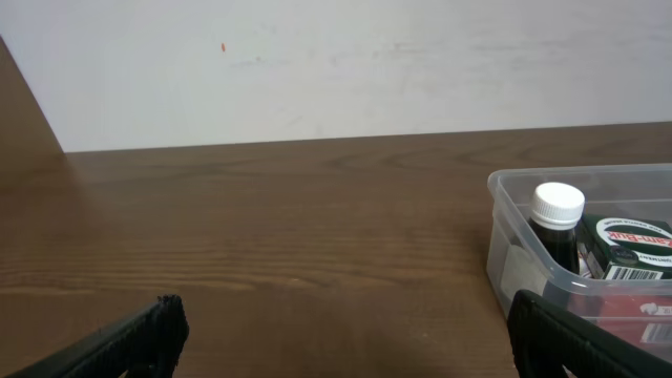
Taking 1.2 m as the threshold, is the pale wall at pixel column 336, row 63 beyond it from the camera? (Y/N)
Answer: N
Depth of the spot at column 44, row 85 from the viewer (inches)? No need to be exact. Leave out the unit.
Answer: 23
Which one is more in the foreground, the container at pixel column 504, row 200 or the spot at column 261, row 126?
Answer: container at pixel column 504, row 200
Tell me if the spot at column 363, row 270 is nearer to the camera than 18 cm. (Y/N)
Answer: N
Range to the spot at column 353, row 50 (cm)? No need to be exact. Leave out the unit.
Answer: 54
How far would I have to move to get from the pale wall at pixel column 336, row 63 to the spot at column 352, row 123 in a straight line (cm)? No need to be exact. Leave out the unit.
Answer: 11
